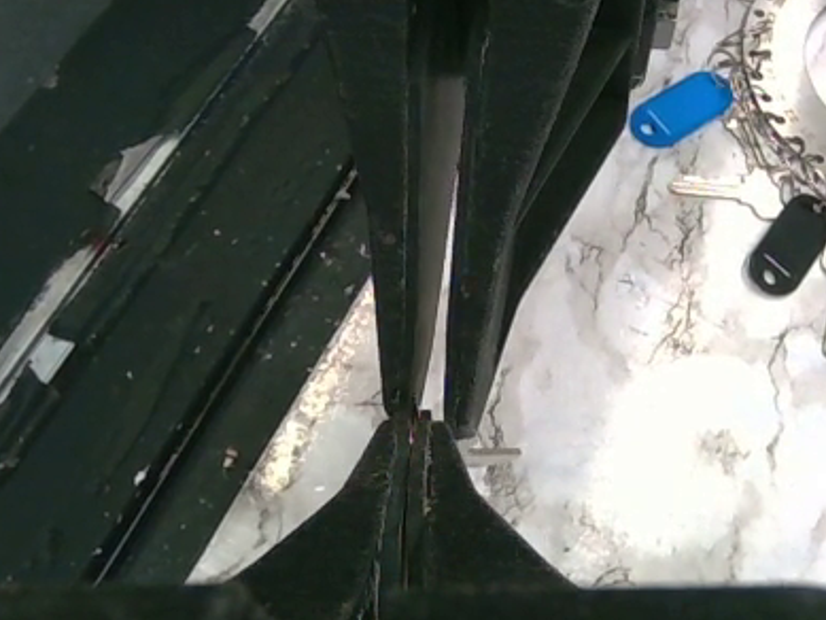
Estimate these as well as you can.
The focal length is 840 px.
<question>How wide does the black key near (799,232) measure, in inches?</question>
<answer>Approximately 0.9 inches.</answer>
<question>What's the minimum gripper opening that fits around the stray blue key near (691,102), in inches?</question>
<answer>Approximately 0.9 inches.</answer>
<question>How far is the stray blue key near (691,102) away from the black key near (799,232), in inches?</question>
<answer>Approximately 2.7 inches.</answer>
